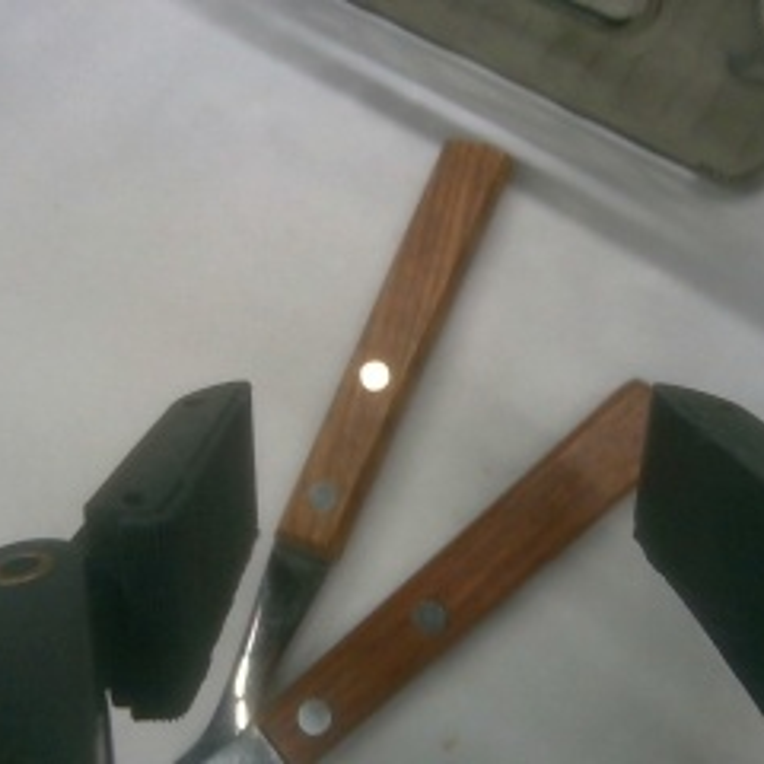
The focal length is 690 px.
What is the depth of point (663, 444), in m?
0.09
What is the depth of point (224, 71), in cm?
18.7
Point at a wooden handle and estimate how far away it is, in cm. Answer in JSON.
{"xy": [571, 488], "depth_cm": 13.1}
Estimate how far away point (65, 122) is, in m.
0.19
